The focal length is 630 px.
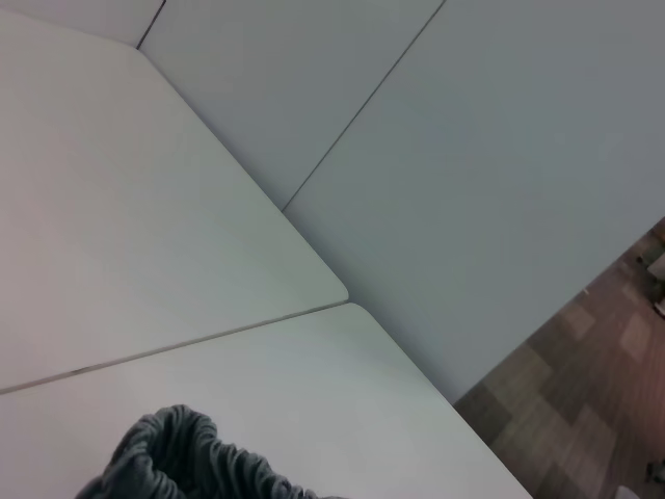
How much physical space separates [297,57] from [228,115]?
0.16 metres

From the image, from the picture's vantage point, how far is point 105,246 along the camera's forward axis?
645 millimetres

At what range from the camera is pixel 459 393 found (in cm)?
87.0

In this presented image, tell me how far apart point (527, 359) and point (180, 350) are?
2.85 metres

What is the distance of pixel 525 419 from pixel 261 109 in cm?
212.4

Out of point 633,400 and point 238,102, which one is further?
point 633,400

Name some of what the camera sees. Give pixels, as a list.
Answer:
- gathered waistband [182,457]

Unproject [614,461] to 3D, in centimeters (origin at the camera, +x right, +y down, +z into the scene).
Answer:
(130.5, 94.3, 288.9)

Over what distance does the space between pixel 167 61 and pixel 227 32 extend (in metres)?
0.13

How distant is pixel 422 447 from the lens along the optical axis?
72.5 cm

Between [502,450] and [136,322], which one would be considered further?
[502,450]

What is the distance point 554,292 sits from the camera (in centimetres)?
79.4

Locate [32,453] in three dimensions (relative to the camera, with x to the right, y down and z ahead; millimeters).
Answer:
(-198, 136, 432)

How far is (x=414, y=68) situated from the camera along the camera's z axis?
0.86 metres

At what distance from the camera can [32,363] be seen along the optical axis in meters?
0.49

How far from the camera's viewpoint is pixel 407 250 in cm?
88.6

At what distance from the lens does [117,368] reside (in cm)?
53.4

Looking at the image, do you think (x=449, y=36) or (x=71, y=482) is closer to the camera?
(x=71, y=482)
